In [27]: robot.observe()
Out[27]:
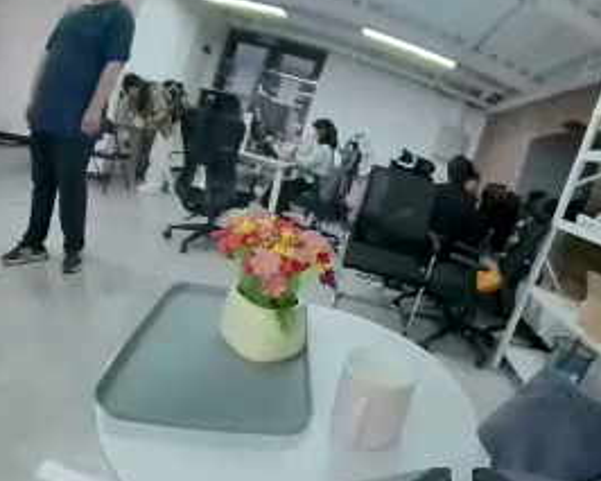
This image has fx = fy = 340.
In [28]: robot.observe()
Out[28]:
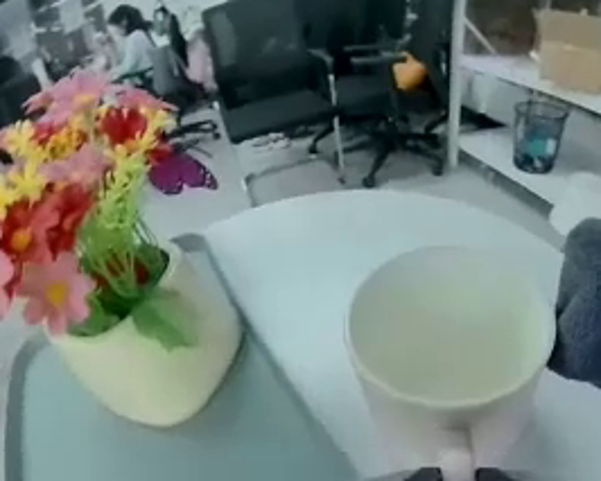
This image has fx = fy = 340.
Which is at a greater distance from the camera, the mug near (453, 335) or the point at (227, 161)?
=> point at (227, 161)
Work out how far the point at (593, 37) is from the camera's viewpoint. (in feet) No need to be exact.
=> 2
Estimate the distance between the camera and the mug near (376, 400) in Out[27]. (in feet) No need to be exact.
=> 1
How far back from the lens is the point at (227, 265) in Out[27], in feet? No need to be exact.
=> 8
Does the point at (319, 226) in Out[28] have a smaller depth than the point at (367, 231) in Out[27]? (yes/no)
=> yes
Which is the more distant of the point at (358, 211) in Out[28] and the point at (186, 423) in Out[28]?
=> point at (358, 211) in Out[28]
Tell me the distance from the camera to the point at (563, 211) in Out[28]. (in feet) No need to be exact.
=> 3
